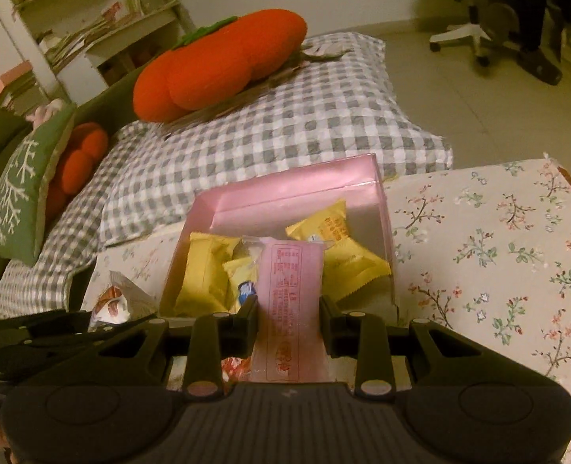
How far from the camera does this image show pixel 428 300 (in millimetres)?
244

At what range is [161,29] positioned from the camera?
1.56 meters

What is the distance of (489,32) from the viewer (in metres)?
0.77

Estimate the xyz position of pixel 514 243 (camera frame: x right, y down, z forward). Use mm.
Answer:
(238, 12, 238)

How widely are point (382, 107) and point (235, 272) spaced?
0.961 ft

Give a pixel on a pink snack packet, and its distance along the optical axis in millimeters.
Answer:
(291,282), 133 millimeters

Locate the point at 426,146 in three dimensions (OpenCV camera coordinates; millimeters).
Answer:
(182, -111, 339)

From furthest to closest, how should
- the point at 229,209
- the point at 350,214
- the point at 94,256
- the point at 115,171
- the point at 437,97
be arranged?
the point at 437,97, the point at 115,171, the point at 94,256, the point at 229,209, the point at 350,214

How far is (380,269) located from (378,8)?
2.04m

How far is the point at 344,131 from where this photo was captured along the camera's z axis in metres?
0.35

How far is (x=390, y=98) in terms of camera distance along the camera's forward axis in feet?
1.31

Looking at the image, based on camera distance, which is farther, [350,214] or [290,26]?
[290,26]

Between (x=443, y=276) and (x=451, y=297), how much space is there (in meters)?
0.02

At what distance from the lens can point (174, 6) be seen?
1.47 m

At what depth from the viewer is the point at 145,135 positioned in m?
0.66

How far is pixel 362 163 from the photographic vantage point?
1.114 feet

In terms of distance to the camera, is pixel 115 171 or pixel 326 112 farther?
pixel 115 171

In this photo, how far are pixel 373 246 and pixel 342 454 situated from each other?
27.7 cm

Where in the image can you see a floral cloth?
[509,242]
